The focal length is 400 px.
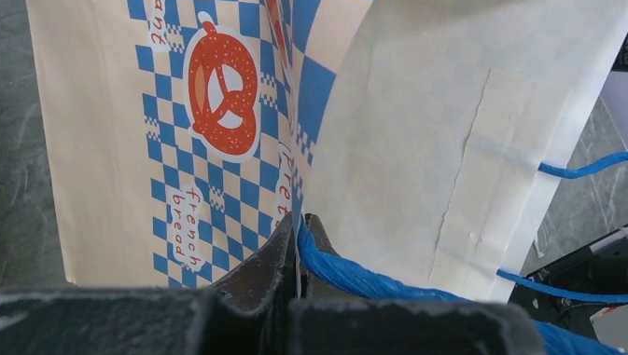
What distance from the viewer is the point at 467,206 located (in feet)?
0.789

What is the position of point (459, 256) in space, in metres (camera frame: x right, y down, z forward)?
(0.090, 0.049, 0.246)

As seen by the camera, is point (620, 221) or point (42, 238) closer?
point (42, 238)

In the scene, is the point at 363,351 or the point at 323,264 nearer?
the point at 363,351

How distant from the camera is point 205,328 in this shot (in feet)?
0.116

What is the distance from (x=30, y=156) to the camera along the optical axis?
1.251 ft

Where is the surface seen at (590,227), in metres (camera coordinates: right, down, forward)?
(0.427, 0.078, 0.610)

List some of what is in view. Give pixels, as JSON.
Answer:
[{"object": "paper bag", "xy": [206, 88]}]

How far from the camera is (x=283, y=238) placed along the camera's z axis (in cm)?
11.2

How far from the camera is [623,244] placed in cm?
61.9

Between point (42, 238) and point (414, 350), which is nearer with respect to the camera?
point (414, 350)

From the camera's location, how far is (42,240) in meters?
0.365

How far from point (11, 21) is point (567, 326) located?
0.753m

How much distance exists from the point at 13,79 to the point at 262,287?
0.441m

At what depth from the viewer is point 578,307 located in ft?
1.782

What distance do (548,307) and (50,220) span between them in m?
0.597

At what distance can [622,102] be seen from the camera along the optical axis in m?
0.739
